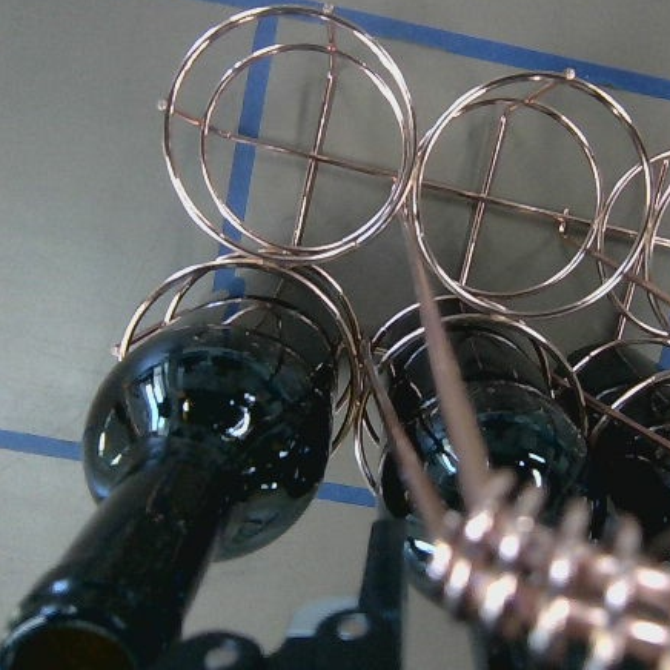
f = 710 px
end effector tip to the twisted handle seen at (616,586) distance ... 0.037m
